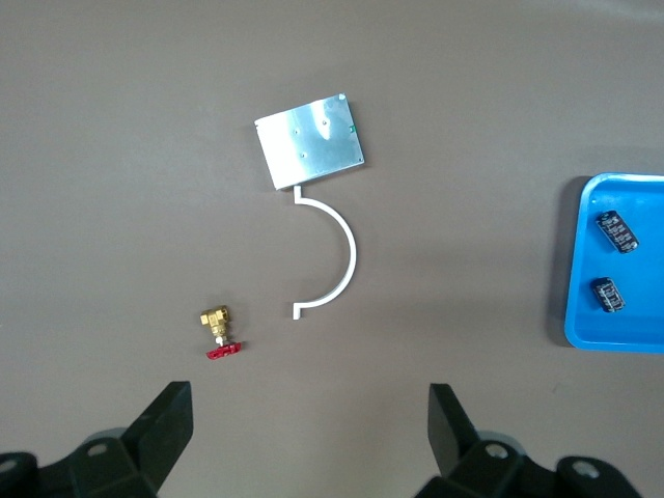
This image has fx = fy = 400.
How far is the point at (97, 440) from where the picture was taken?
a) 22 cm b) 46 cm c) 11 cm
c
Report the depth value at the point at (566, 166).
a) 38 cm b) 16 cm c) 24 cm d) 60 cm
d
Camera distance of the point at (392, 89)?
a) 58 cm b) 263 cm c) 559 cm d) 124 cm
a
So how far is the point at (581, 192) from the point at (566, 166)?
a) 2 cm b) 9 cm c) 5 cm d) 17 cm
c
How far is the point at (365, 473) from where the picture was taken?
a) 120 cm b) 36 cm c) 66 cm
c
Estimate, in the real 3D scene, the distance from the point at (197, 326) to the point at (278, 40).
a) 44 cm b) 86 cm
a
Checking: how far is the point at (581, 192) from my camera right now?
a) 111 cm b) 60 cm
b
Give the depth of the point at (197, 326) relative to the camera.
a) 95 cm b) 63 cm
b
